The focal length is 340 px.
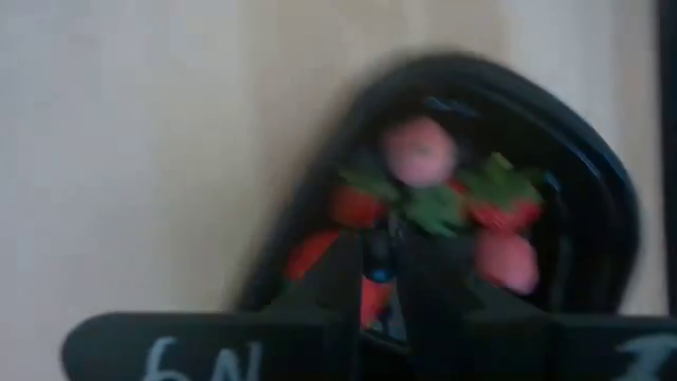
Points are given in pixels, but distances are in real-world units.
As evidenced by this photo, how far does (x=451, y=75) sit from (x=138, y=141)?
143mm

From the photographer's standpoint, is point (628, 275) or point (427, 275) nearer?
point (427, 275)

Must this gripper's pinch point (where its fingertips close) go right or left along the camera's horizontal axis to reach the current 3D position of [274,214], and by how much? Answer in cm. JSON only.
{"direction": "left", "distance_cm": 4.3}

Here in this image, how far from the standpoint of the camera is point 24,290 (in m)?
0.16

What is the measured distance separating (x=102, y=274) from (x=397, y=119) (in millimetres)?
156

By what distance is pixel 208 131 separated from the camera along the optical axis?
0.17 metres

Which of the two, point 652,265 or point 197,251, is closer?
point 197,251

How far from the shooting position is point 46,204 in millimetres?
155

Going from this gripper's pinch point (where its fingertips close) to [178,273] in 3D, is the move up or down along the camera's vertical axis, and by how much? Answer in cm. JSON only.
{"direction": "down", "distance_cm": 2.2}

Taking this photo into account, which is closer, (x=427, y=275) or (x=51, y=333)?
(x=427, y=275)

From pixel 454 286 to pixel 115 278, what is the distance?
0.16 m

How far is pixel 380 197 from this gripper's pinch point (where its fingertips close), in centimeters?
5.9

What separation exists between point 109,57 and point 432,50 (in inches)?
6.14

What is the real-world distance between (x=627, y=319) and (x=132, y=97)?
0.604 feet

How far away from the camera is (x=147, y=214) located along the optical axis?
0.533ft

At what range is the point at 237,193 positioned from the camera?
0.555 ft

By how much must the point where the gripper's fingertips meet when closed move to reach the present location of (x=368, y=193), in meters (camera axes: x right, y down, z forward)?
(0.003, -0.017, 0.055)

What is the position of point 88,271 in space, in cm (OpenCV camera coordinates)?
(-11.8, 3.8, 16.0)

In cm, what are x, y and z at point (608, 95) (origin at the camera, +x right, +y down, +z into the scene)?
(15.9, -5.6, 20.1)

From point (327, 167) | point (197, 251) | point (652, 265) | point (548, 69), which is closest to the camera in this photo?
point (327, 167)

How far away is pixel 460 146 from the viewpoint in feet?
0.56

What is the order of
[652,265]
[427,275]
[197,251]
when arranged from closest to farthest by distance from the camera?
[427,275] → [197,251] → [652,265]

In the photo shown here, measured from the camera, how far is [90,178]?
0.516ft

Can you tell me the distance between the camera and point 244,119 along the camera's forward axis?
16.7cm

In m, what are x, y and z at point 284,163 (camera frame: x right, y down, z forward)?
(-0.028, -0.014, 0.172)

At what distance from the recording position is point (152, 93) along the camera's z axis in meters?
0.16
